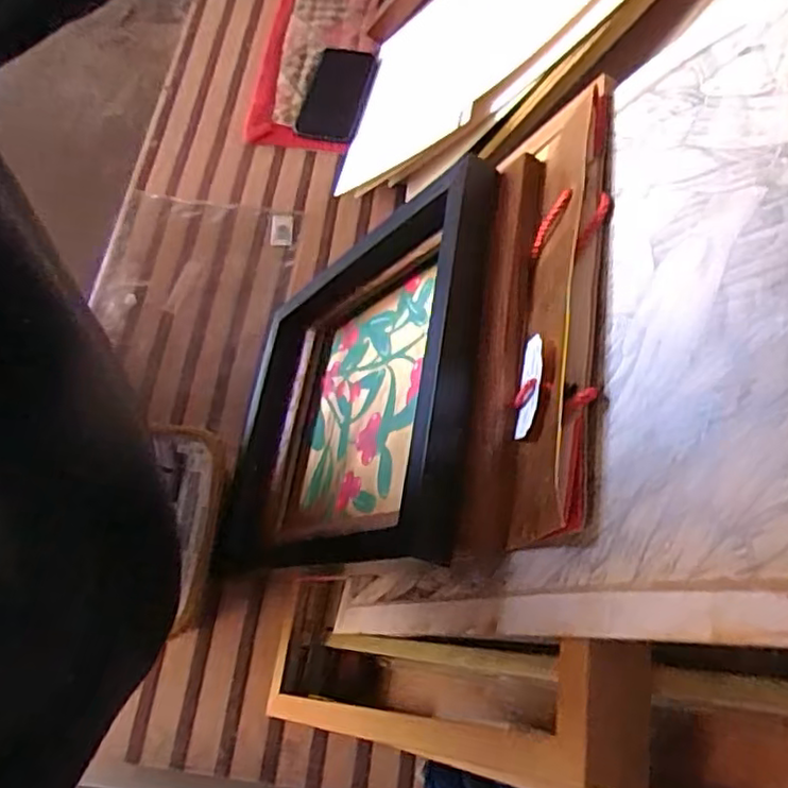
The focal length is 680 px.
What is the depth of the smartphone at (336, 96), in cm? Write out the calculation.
Edge pixels: (352, 50), (321, 141)
Physical span across the line of sight ≈ 12.6 cm
Span in the image = √((352 - 321)² + (141 - 50)²) = 96 px
Distance = focal length × physical span / span in the image = 680 × 12.6 / 96 = 89.2 cm
